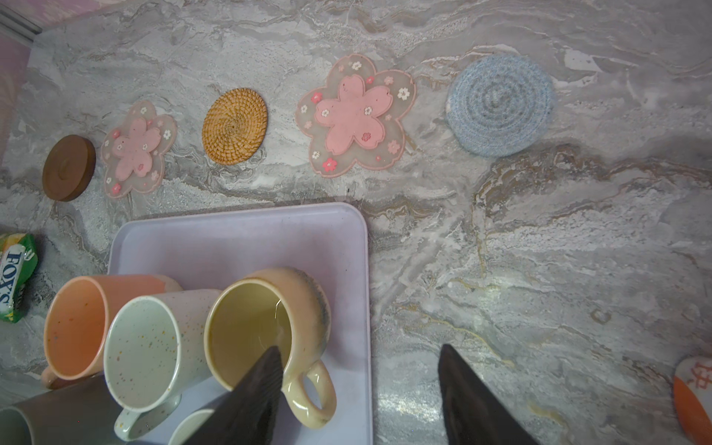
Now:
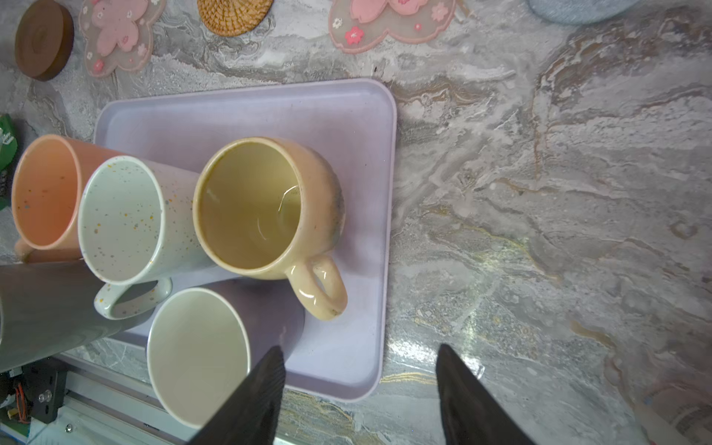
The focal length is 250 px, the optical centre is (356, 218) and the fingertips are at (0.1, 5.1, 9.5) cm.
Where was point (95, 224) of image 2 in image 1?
[118, 352]
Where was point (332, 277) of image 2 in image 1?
[323, 381]
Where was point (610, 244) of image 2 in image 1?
[548, 331]
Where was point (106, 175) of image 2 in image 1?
[130, 311]
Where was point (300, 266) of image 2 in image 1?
[294, 383]
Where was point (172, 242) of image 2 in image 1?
[186, 368]
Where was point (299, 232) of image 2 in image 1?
[291, 357]
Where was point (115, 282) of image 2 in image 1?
[136, 408]
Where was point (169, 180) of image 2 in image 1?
[183, 312]
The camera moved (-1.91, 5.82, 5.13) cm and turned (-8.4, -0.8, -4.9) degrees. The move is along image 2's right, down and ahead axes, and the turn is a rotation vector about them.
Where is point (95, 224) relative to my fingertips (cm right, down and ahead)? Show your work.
In image 1: (118, 352)
Lens distortion: small, but non-square pixels can throw off triangulation
Estimated depth: about 20.2 cm
Right of the camera = (x - centre x) * depth / focal length = (95 - 356) * 20.2 / 250 = -21.1 cm
Down from the camera = (y - centre y) * depth / focal length = (224 - 218) * 20.2 / 250 = 0.5 cm
Offset = (right, down, depth) - fingertips = (-21.1, 0.5, 20.2) - (0.1, 5.1, 9.5) = (-21.2, -4.6, 10.7) cm
Between the fingers? no
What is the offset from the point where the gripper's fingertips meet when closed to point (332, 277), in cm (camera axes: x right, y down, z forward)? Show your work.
In image 1: (323, 381)
Lens distortion: small, but non-square pixels can throw off triangulation
Estimated depth: about 18.5 cm
Right of the camera: about -1.8 cm
Down from the camera: about 4.1 cm
Offset = (right, down, depth) - fingertips = (-1.8, 4.1, 18.5) - (0.1, 5.1, 9.5) = (-1.9, -1.0, 9.0) cm
Between the fingers? no
